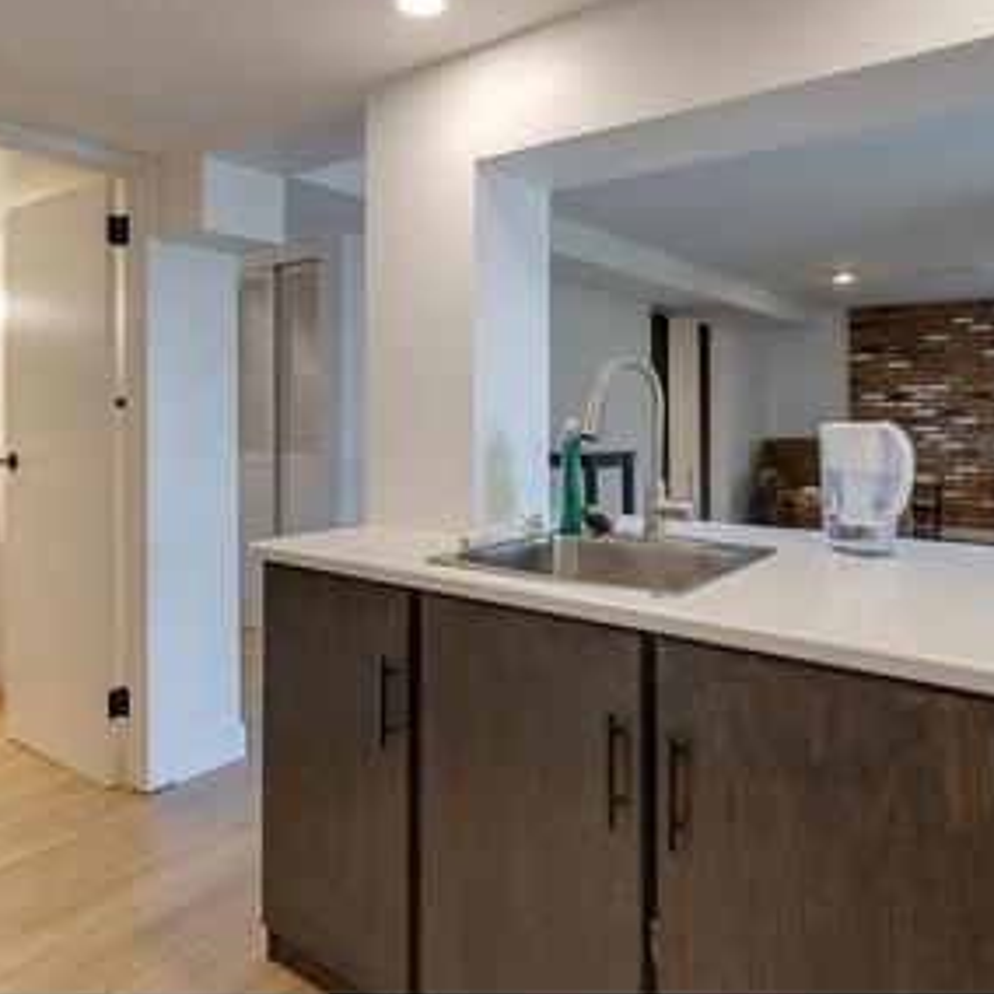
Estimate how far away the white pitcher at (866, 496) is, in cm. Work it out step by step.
Edges: (866, 420), (866, 555)
Actual span ≈ 26.4 cm
Span in pixels = 555 - 420 = 135 px
Focal length ≈ 830 px
Distance from the camera = focal length · actual span / span in pixels = 830 · 26.4 / 135 = 162.3 cm
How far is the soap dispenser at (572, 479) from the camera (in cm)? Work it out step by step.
Edges: (572, 421), (572, 536)
Actual span ≈ 27.0 cm
Span in pixels = 536 - 421 = 115 px
Distance from the camera = focal length · actual span / span in pixels = 830 · 27.0 / 115 = 194.9 cm
